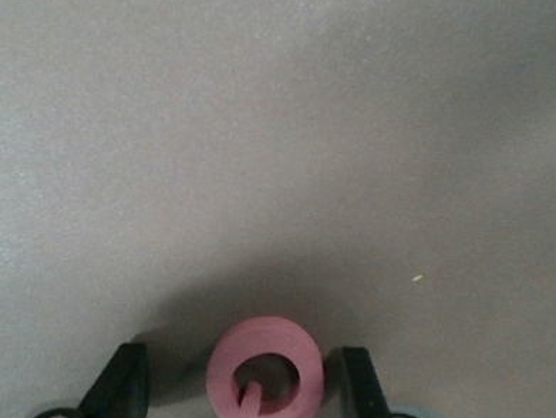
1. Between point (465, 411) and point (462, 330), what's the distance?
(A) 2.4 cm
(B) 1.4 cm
(A) 2.4 cm
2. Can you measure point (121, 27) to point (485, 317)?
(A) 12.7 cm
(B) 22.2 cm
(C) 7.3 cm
(A) 12.7 cm
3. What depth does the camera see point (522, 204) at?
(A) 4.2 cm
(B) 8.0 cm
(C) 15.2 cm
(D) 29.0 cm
(C) 15.2 cm
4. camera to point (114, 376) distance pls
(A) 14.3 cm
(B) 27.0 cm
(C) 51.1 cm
(A) 14.3 cm
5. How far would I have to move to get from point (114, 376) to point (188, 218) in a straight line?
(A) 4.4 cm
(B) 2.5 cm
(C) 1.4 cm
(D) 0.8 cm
(A) 4.4 cm
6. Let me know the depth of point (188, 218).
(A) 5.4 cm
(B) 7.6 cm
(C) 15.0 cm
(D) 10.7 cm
(C) 15.0 cm
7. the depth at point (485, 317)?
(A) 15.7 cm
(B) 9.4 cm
(A) 15.7 cm
